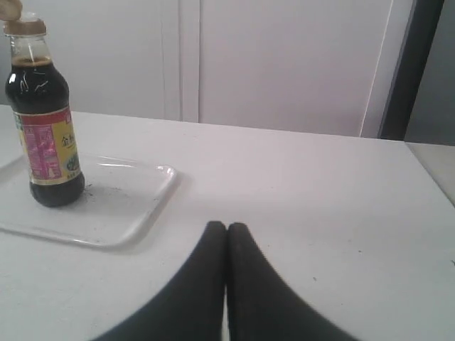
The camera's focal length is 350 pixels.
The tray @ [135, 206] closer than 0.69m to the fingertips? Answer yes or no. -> yes
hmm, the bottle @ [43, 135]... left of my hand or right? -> left
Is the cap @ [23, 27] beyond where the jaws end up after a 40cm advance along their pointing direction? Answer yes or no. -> no
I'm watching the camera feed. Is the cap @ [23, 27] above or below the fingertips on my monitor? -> above
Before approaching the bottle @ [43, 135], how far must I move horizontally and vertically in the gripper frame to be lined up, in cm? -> left: 21.0cm, then down: 4.9cm
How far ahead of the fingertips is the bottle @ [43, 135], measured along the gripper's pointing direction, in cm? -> ~29.5cm
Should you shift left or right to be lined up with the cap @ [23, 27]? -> left
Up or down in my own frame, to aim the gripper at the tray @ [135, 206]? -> down
